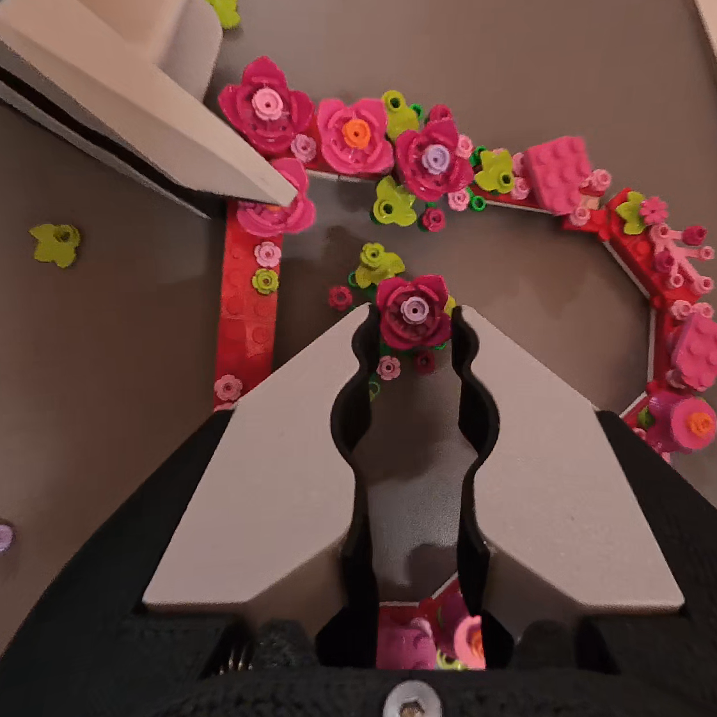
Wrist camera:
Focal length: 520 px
**depth from camera for point [268, 318]**
15.8 centimetres

**In this image, is point [116, 371] over 38 centimetres away from the camera?**
No

**From this vantage point, how far off is point [138, 587]?**
7.0 centimetres

**For point [358, 498] and point [378, 112], whose distance to the camera is larger?**
Point [378, 112]

**Distance of point [138, 587] relative to point [231, 204]?**
11.4 centimetres

**How far off is point [176, 261] from whoever took this picture?**
18.1 centimetres

**What is the distance between the camera and point [231, 204]?**
15.6 centimetres

**need distance point [116, 371] to point [358, 498]**
12.7 centimetres

